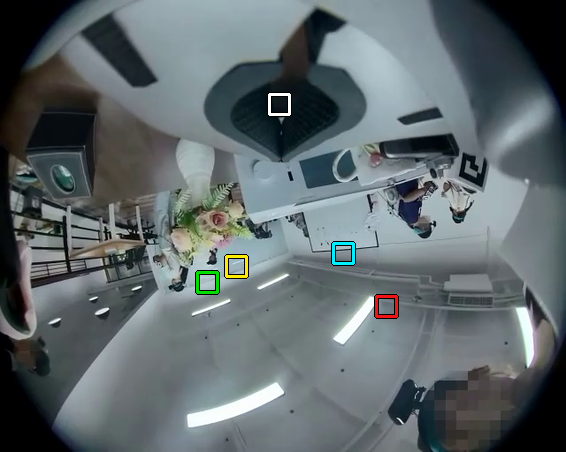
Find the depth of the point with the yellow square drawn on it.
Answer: 485 cm
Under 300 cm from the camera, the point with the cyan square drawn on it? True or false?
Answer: false
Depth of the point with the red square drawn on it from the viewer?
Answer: 253 cm
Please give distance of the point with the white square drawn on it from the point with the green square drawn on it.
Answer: 534 cm
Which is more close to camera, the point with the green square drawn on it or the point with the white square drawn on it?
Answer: the point with the white square drawn on it
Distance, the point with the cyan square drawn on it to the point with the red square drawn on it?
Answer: 191 cm
